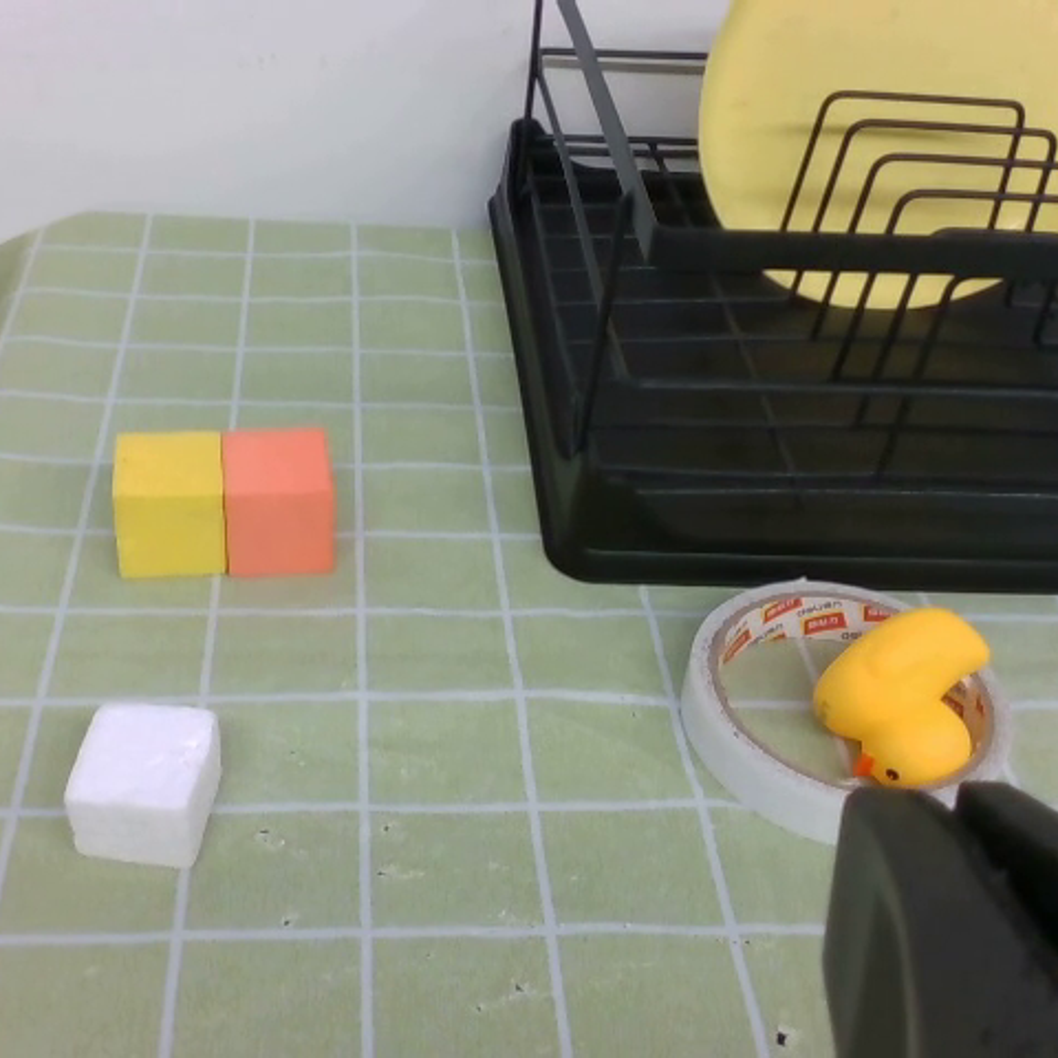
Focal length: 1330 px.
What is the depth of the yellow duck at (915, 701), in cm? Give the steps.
True span ≈ 4.9 cm
Edges: (854, 744), (987, 651)
Span in the image = √((987 − 854)² + (744 − 651)²) = 162 px
Distance from the camera = focal length × true span ÷ span in the image = 1330 × 4.9 ÷ 162 = 40.2 cm
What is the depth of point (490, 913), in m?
0.37
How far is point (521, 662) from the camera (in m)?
0.45
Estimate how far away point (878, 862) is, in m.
0.10
